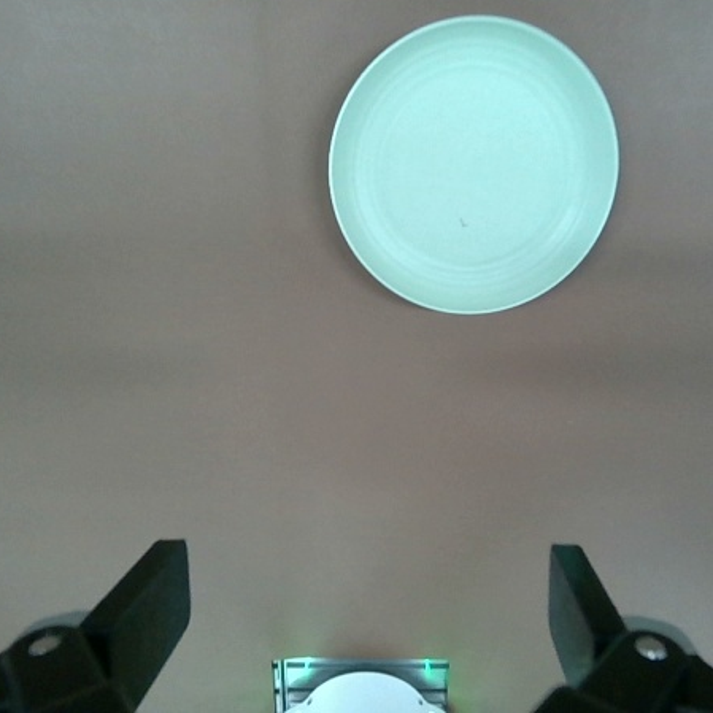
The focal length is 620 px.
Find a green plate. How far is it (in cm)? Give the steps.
Location: (477, 150)
Edge pixels: (473, 16), (473, 313)
Apparent span = 313 - 16 = 297 px
True span ≈ 22.5 cm
Depth = focal length · true span / apparent span = 620 · 22.5 / 297 = 47.0 cm
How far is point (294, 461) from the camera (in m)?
0.584
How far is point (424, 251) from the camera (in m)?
0.514
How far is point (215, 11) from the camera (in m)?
0.457
